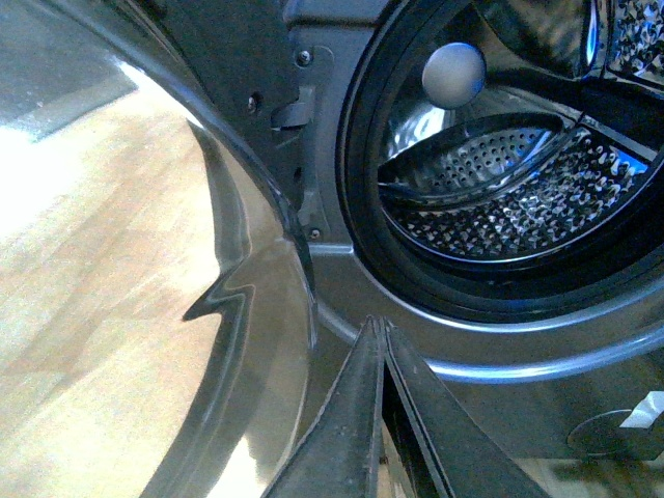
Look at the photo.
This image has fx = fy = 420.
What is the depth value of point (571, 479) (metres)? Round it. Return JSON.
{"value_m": 0.59}
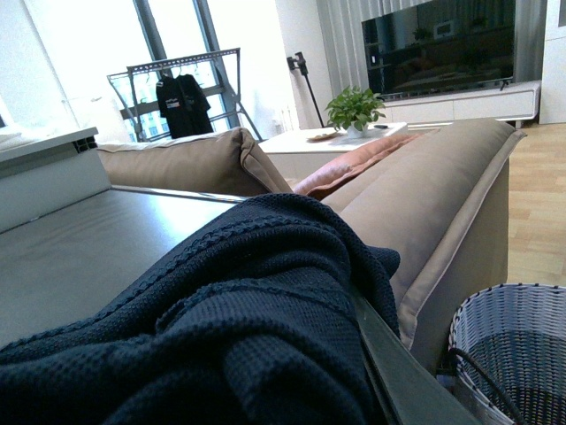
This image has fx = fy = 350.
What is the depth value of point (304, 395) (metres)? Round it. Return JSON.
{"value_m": 0.06}
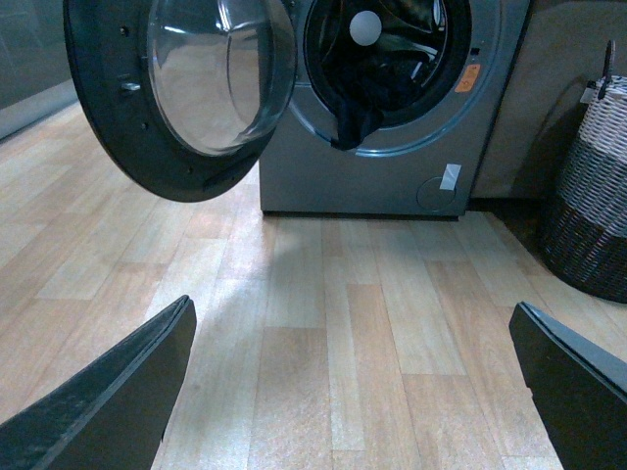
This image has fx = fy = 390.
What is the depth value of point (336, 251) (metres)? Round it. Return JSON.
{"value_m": 1.04}
